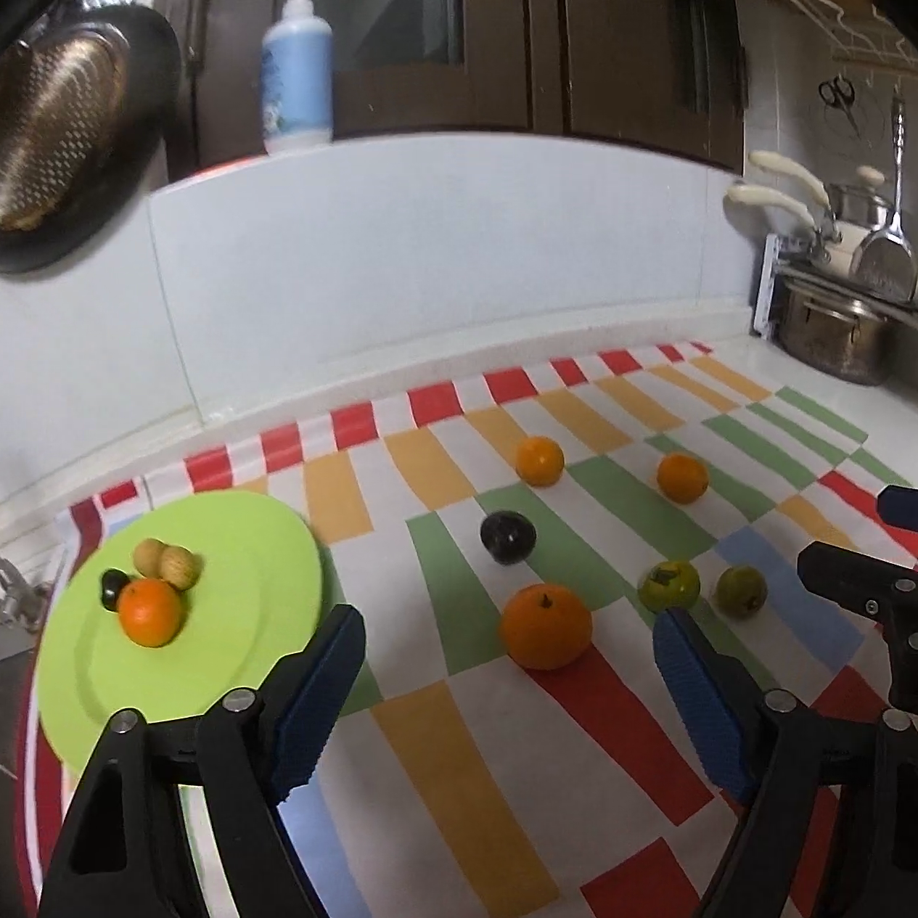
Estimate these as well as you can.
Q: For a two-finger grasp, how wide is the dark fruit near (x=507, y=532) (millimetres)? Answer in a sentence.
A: The estimated width of the dark fruit near (x=507, y=532) is 28 millimetres.
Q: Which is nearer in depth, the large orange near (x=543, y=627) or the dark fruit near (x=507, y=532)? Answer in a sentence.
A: Between the large orange near (x=543, y=627) and the dark fruit near (x=507, y=532), the one that comes first in depth is the large orange.
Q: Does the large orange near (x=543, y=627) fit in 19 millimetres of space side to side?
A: nope
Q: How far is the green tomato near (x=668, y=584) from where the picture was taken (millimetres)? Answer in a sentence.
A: The estimated depth of the green tomato near (x=668, y=584) from the camera is 199 millimetres.
